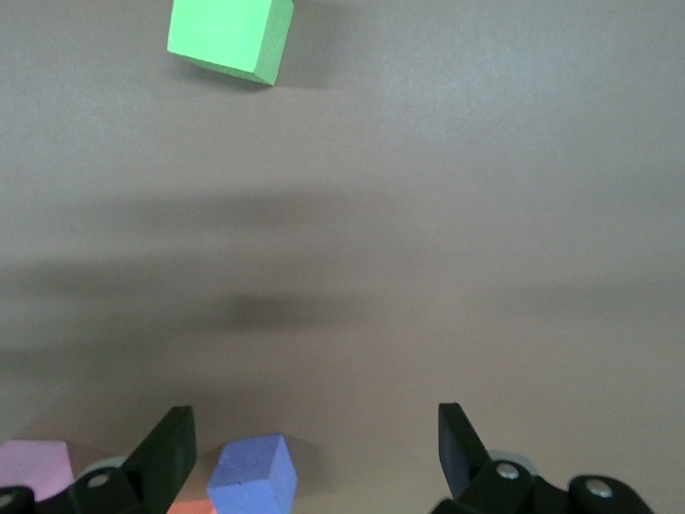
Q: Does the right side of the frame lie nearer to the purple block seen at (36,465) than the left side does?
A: no
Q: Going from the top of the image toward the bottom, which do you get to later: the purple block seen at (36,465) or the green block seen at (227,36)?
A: the purple block
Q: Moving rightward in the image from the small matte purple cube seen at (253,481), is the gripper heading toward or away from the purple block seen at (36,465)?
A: away from
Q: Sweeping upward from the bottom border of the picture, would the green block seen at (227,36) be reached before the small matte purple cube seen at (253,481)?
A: no
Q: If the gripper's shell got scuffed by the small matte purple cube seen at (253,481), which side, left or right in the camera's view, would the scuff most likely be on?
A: left
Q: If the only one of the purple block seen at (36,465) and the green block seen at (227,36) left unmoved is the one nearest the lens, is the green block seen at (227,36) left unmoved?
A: yes
